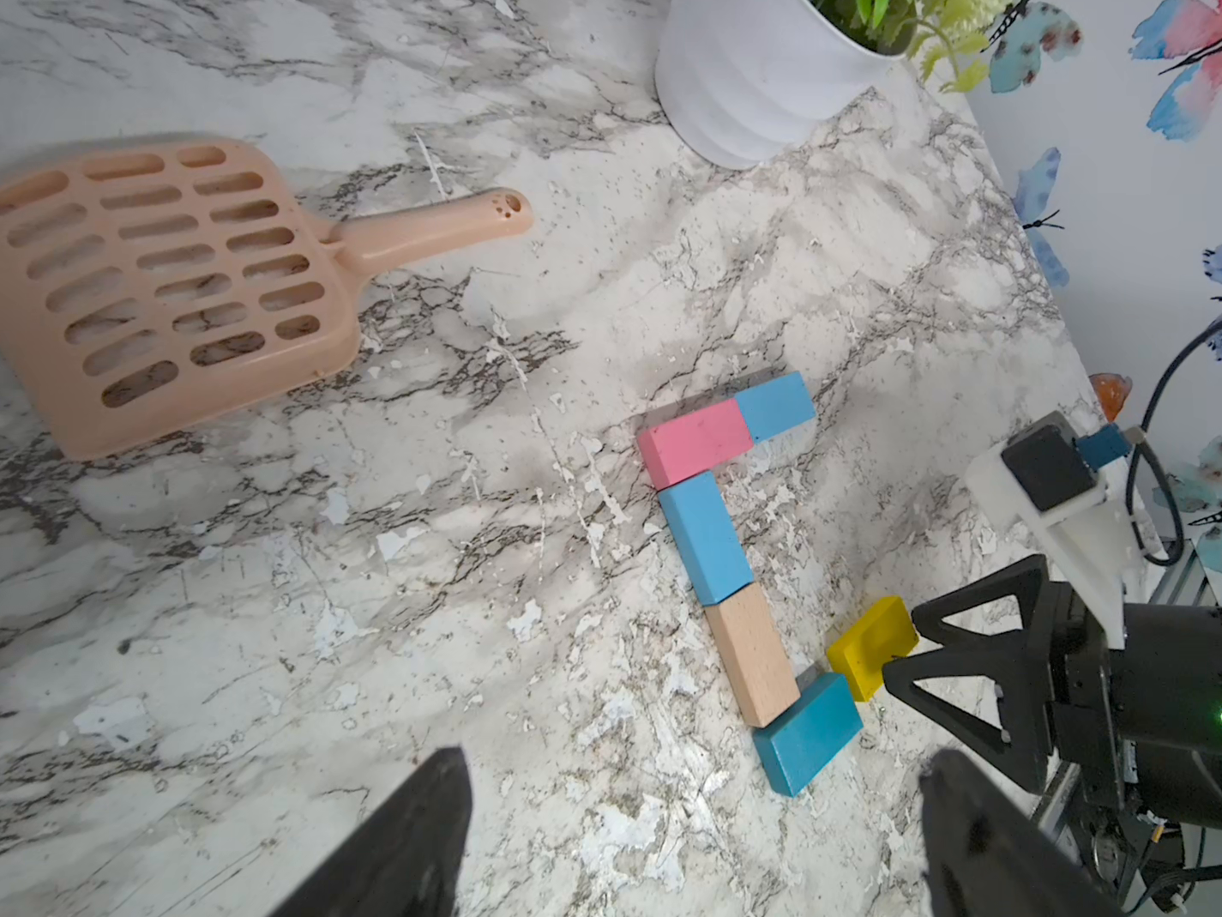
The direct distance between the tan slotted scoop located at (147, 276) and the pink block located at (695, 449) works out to 21.7 cm.
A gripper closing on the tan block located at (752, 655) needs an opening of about 3.3 cm.
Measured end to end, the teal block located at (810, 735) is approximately 6.1 cm.
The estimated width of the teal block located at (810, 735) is 3.5 cm.
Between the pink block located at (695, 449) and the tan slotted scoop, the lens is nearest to the tan slotted scoop.
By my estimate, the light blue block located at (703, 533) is 28.8 cm from the camera.
